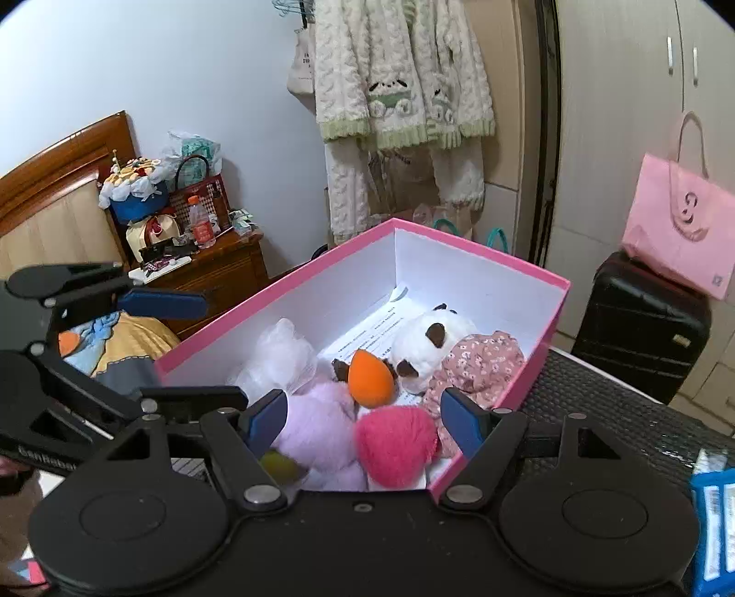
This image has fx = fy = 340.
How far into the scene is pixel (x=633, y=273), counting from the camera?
Pixel (x=633, y=273) is at a depth of 636 millimetres.
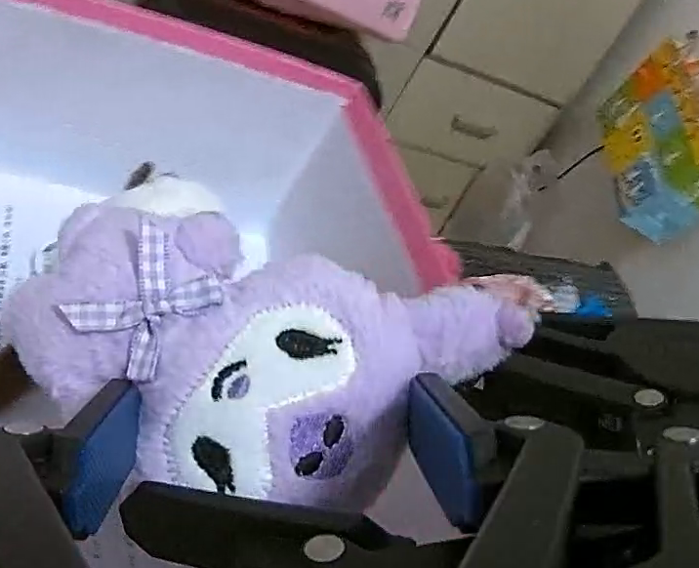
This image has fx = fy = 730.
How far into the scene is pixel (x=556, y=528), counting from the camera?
Pixel (x=556, y=528) is at a depth of 77 millimetres.
